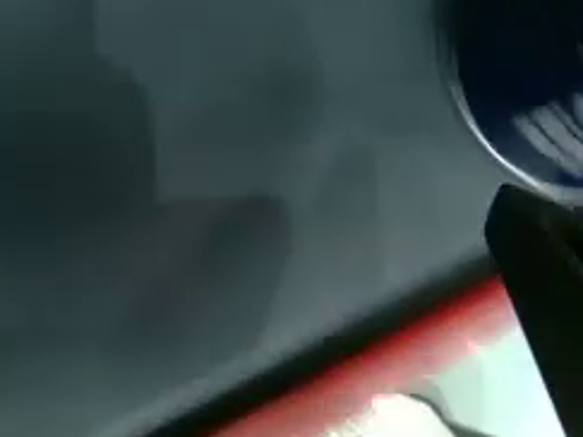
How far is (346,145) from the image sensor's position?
179 millimetres

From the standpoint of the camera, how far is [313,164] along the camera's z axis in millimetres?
176

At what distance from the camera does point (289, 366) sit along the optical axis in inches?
6.65

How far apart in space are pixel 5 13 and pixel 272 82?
0.059 metres

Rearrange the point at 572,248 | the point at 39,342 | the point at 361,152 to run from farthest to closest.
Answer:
the point at 361,152 → the point at 39,342 → the point at 572,248

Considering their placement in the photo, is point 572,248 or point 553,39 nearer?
point 572,248

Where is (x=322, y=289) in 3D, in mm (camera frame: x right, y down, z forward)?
(6, 15, 173)

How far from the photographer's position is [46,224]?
0.157 m

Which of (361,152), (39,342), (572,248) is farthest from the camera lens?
(361,152)

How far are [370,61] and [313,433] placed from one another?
0.083m

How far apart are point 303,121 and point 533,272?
2.68 inches

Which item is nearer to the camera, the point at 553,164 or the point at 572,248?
the point at 572,248

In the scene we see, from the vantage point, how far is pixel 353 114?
18.0 centimetres

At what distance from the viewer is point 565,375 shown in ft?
0.383

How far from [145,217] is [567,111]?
0.277 ft

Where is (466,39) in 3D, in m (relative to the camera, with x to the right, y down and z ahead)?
(0.037, -0.039, 0.184)

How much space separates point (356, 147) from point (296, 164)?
0.047 ft

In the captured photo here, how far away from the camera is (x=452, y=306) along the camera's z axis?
183 millimetres

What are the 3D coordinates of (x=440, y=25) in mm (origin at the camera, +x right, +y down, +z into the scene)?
(32, -43, 189)

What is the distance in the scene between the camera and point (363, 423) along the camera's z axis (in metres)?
0.197

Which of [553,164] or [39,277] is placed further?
[553,164]

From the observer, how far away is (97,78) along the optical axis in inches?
6.44
